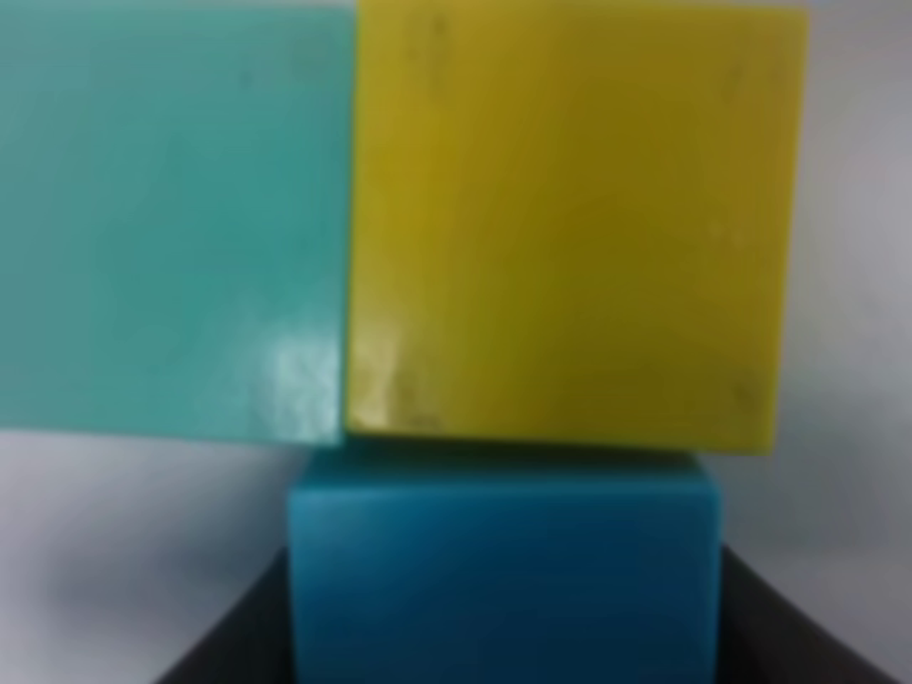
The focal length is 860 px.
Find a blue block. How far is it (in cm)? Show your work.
Position in the image: (499, 572)
Opposite edges: (289, 560), (720, 560)
Size in pixels = 720 - 289 = 431 px
Physical size: about 4.0 cm
Depth = focal length * physical size / size in pixels = 860 * 4.0 / 431 = 8.0 cm
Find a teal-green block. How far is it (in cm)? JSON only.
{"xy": [173, 214], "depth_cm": 7.5}
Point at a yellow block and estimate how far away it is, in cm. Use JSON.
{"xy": [570, 214], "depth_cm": 7.2}
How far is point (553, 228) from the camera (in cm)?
7.2
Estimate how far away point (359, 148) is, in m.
0.073
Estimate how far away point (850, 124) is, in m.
0.103
